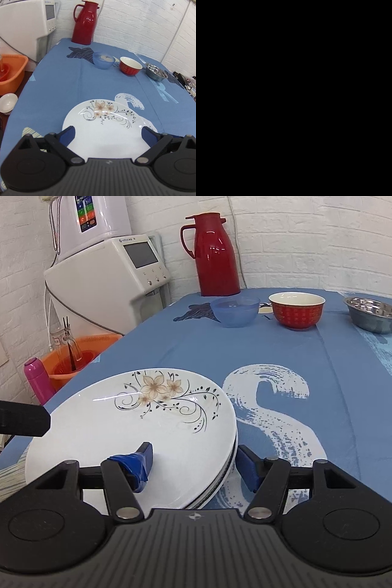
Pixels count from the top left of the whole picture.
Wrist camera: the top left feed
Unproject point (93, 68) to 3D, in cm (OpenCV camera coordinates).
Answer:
(-2.0, -12.0, 45.6)

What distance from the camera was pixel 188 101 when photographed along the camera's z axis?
19.70 inches

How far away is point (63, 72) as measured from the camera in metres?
0.383

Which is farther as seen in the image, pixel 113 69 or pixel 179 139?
pixel 113 69

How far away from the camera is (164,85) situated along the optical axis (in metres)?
0.540

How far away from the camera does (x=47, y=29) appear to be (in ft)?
1.607

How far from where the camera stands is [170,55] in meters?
0.877

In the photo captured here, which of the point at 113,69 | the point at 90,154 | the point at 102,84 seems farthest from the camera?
the point at 113,69

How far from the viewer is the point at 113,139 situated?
0.736 feet

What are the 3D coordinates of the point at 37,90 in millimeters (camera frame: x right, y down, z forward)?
(-175, -22, 293)

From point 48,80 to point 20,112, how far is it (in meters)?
0.143

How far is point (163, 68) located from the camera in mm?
798

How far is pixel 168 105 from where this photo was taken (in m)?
0.410

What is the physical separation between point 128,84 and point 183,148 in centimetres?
39.3

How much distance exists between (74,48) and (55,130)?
509 mm

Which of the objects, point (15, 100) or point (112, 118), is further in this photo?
point (15, 100)

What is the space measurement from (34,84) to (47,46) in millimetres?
604
